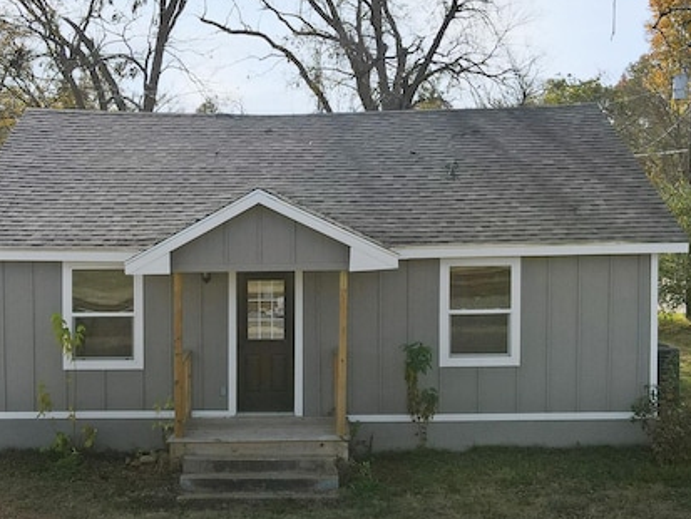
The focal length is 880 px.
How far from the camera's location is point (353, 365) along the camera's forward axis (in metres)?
11.1

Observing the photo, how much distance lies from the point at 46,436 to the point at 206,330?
241 centimetres

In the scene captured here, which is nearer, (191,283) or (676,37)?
(191,283)

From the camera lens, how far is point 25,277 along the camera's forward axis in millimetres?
10849

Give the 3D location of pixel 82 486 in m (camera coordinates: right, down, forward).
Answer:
(-2.95, 2.54, 9.69)

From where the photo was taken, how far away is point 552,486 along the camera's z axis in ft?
32.2

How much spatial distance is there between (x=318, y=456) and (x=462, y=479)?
1666 mm

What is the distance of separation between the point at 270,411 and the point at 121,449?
1.94m

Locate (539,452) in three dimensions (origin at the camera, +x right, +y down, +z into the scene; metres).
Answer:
(2.42, 2.42, 11.01)

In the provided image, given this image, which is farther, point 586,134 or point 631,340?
point 586,134

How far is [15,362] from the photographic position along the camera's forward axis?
1084 centimetres

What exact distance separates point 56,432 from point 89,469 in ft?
2.98

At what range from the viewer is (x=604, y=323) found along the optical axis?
1123cm

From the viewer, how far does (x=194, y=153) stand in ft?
43.6

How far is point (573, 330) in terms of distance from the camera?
11218 millimetres

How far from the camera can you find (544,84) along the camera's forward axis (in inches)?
1390

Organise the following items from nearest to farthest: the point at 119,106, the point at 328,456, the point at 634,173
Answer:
the point at 328,456, the point at 634,173, the point at 119,106

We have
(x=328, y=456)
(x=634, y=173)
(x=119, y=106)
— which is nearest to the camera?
(x=328, y=456)

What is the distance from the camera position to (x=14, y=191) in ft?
38.9

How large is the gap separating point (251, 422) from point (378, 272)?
2489 mm

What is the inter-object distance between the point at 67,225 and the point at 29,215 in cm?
58

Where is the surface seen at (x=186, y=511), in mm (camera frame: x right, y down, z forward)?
(-1644, 2606, 8971)

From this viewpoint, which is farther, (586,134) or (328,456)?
(586,134)
